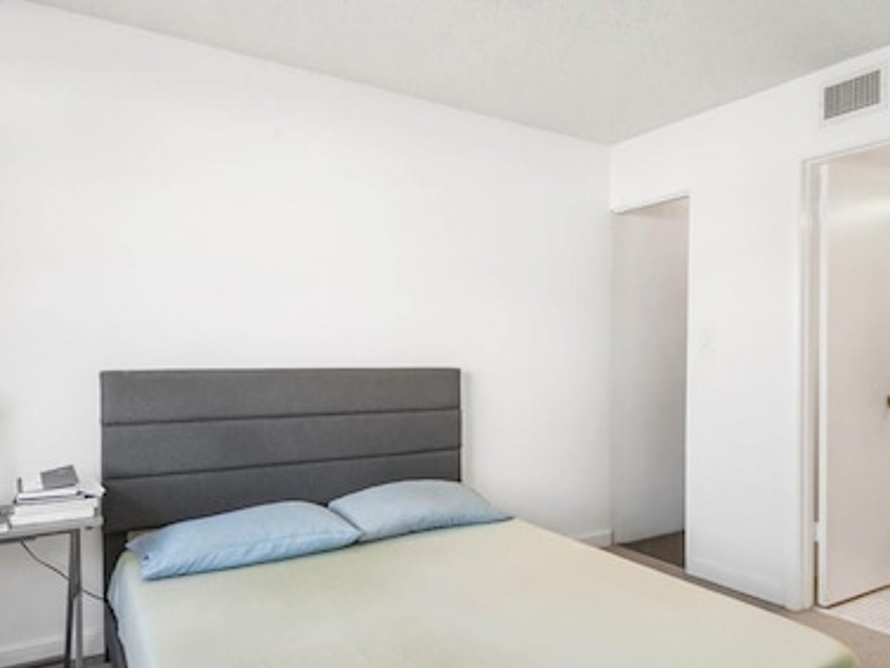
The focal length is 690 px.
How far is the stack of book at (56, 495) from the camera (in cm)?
248.6
